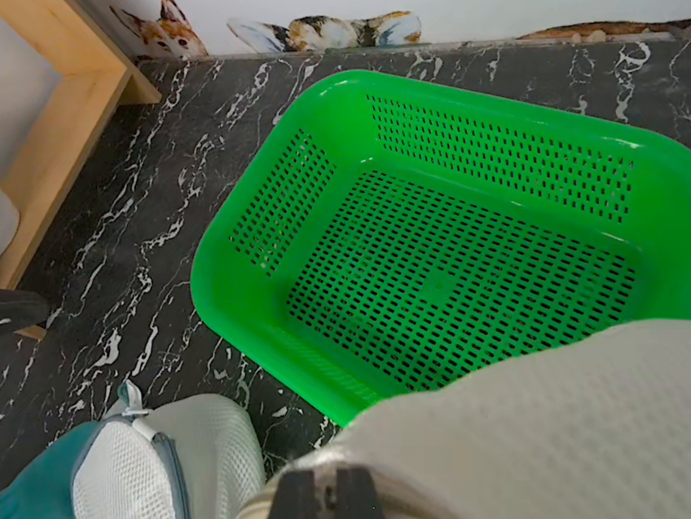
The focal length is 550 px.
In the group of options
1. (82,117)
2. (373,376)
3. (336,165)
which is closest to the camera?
(373,376)

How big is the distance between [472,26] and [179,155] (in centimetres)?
41.5

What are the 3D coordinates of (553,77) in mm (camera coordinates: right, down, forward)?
(214, -177, 554)

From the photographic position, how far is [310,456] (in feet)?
0.355

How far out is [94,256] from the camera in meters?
0.719

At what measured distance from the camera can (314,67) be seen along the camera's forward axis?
706 millimetres

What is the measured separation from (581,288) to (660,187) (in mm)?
99

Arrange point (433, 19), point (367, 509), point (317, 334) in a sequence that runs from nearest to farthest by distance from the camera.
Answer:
point (367, 509), point (317, 334), point (433, 19)

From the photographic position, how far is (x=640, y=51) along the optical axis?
52.7 cm

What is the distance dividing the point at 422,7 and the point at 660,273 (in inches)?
14.96

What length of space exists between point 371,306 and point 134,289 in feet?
1.030

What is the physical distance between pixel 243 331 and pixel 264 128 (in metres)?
0.321

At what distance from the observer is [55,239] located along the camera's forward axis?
0.768 m

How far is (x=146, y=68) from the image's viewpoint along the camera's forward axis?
86.9cm

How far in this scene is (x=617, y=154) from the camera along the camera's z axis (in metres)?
0.402

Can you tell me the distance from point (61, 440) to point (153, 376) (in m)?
0.113

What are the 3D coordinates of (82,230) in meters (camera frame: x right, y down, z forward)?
(-0.369, -0.041, 0.753)

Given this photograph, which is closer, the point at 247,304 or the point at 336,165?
the point at 247,304

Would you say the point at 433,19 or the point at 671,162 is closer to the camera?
the point at 671,162

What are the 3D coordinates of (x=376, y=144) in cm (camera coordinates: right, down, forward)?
(3.1, -11.8, 57.8)

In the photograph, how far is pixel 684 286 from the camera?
0.349 m

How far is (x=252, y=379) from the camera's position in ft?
1.801

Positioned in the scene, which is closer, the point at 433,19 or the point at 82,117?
the point at 433,19
